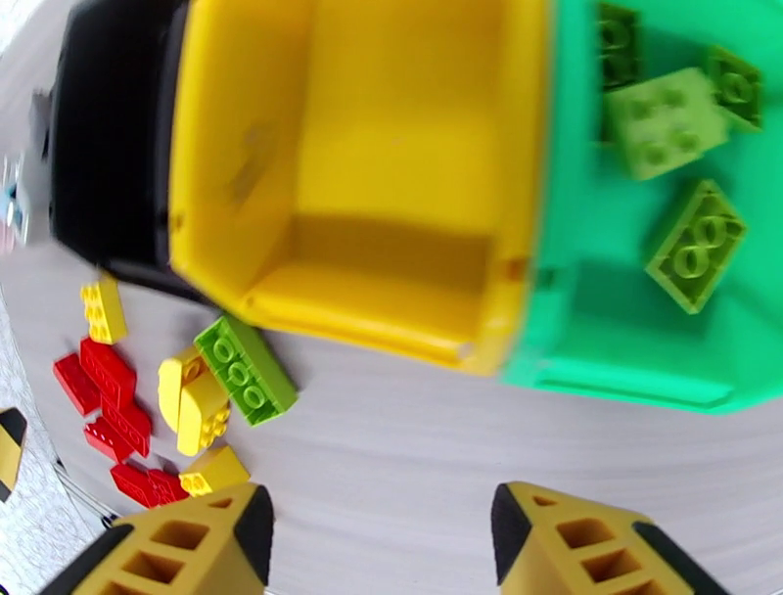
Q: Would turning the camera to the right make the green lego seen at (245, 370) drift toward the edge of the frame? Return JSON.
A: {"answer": "yes"}
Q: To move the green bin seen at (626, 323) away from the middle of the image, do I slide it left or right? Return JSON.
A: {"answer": "right"}
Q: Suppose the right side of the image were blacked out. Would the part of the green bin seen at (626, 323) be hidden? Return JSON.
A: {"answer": "yes"}
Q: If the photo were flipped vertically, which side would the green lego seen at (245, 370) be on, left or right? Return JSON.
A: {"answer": "left"}
